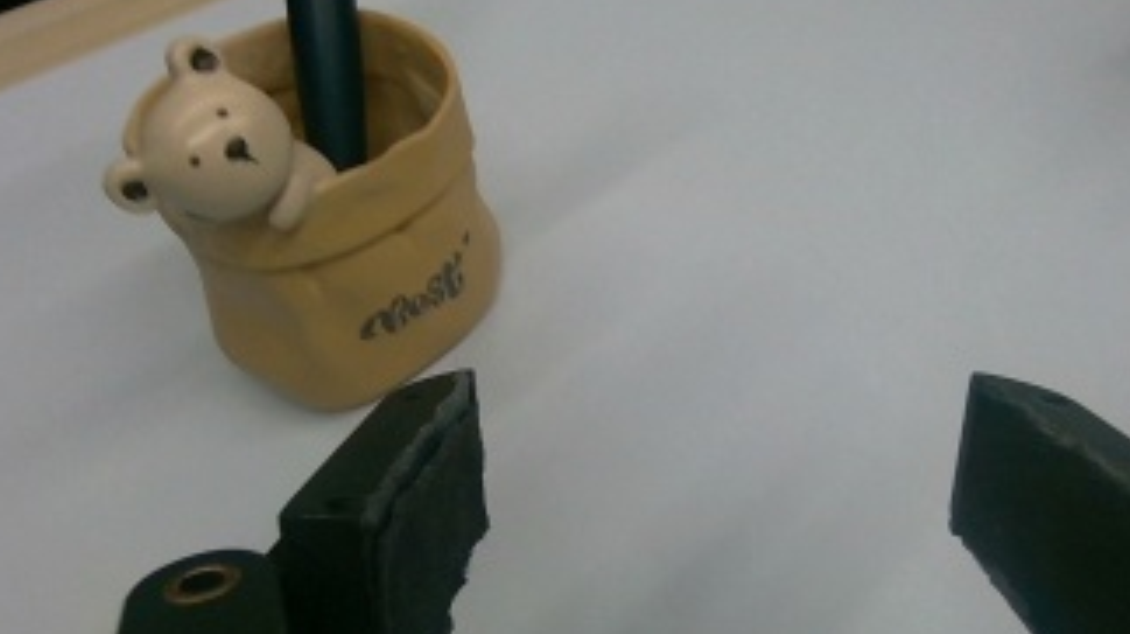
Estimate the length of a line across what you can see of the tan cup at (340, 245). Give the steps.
Real span: about 9.1 cm
Opposite edges: (230, 356), (467, 118)
Apparent span = sqrt((467 - 230)^2 + (356 - 118)^2) = 336 px
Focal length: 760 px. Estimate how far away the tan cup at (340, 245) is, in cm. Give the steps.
Depth = focal length * real span / apparent span = 760 * 9.1 / 336 = 20.6 cm
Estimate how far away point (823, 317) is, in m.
0.252
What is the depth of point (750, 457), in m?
0.223
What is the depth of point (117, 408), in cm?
22.4
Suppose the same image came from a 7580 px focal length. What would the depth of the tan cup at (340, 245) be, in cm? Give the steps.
Depth = focal length * real span / apparent span = 7580 * 9.1 / 336 = 205.3 cm
